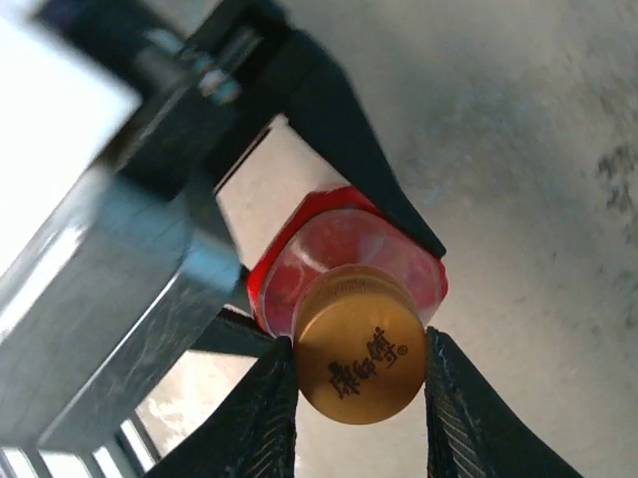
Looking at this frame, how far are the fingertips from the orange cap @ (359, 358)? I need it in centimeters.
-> 0.7 centimeters.
